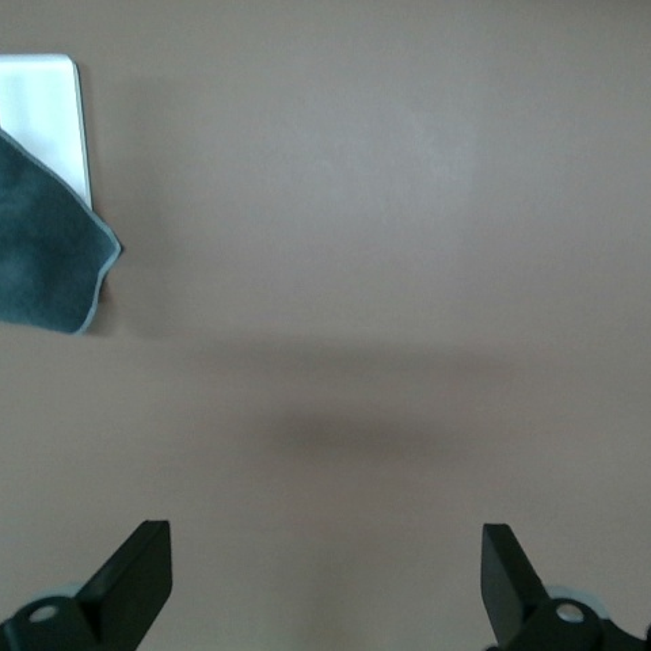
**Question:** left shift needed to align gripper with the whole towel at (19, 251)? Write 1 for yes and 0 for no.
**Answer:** 1

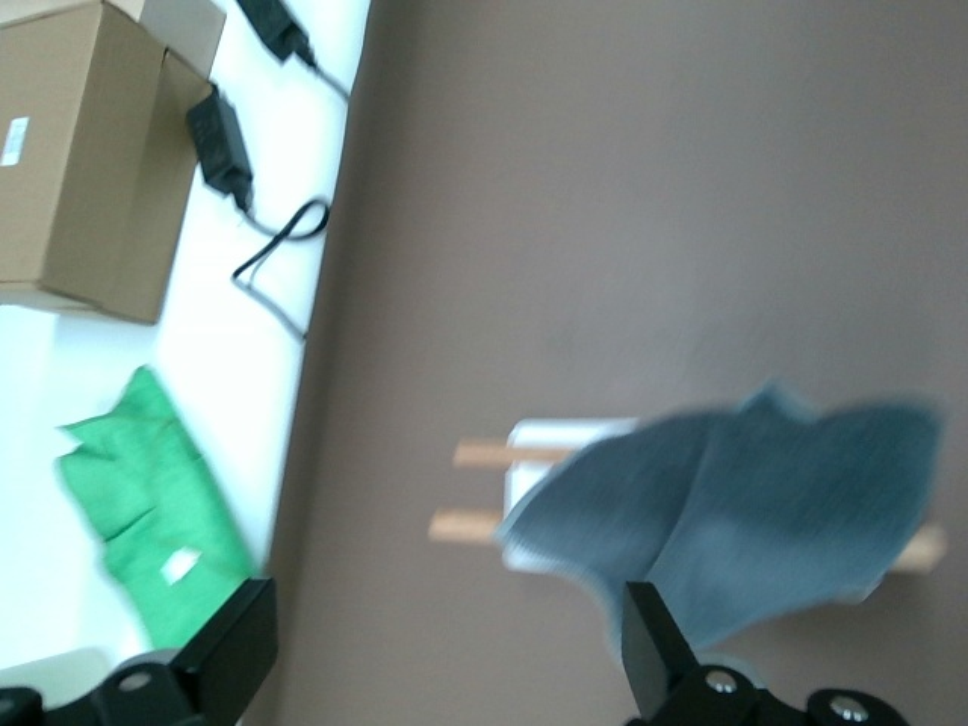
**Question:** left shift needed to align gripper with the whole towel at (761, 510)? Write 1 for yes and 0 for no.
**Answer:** 0

